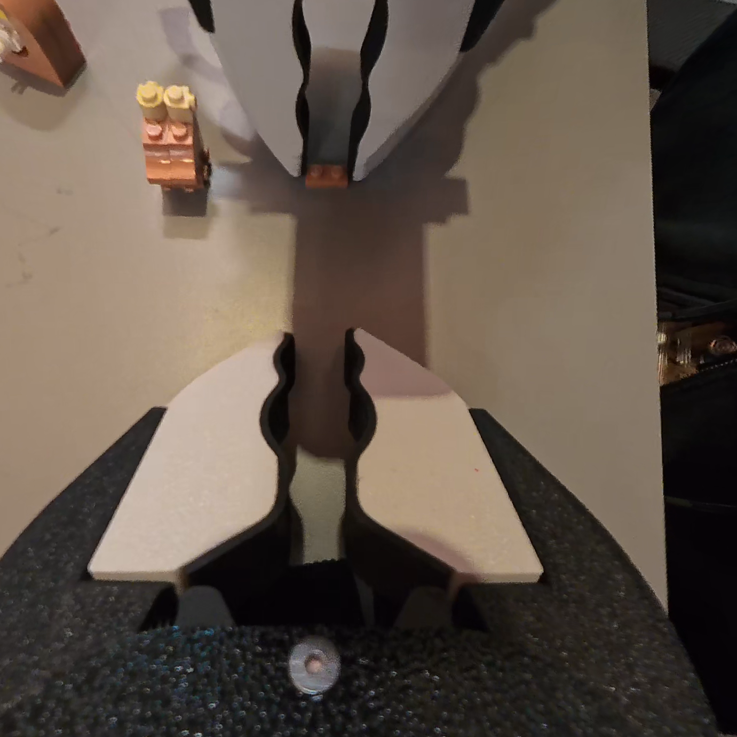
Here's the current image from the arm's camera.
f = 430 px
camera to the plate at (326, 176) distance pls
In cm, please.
Maybe 16.2 centimetres.
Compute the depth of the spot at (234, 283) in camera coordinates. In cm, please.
Approximately 14.9 centimetres.
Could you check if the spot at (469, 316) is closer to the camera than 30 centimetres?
yes
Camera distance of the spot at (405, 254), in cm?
Approximately 16.4 centimetres.
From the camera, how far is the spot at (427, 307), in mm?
161 millimetres.
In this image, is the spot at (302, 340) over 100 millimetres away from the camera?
yes
